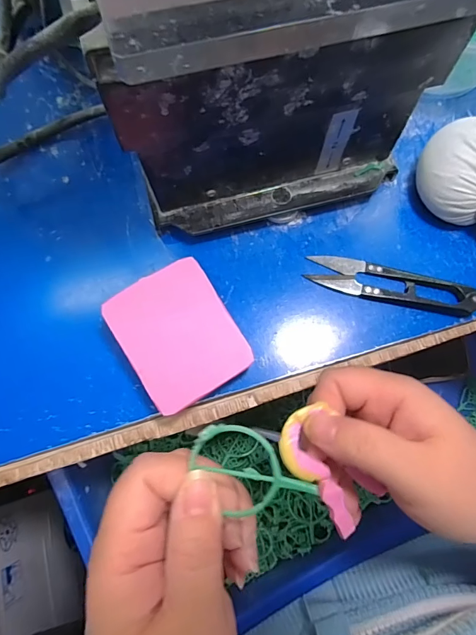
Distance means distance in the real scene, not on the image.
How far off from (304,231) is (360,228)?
0.121ft

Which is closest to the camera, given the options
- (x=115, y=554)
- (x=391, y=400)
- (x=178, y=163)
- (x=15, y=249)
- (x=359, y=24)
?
(x=359, y=24)

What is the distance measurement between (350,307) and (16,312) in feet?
0.658

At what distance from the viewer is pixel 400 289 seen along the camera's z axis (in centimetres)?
23.9

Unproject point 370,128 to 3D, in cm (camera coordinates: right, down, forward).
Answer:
(7.5, -10.5, 21.3)

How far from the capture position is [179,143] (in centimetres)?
18.7

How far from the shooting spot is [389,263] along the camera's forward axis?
0.244m

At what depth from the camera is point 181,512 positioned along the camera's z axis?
150 millimetres

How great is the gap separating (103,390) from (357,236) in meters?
0.181

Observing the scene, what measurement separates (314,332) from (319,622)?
7.12 inches

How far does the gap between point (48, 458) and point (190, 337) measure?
10.3 centimetres

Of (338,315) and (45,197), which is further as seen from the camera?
(45,197)

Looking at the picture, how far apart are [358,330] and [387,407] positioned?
0.063 m

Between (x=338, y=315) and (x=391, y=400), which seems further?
(x=338, y=315)

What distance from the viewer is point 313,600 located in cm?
27.2

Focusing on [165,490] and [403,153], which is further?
[403,153]

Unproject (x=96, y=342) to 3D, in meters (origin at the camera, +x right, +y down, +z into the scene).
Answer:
(-0.081, 0.014, 0.235)

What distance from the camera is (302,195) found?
0.242m

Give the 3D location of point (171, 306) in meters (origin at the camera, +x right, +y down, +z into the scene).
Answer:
(-0.035, -0.007, 0.219)

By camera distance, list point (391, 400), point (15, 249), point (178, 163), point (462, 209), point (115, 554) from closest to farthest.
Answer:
point (115, 554)
point (391, 400)
point (178, 163)
point (462, 209)
point (15, 249)

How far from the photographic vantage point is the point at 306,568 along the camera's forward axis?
0.304 meters

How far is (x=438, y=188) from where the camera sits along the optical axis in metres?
0.225

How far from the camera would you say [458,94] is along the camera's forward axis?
10.77 inches
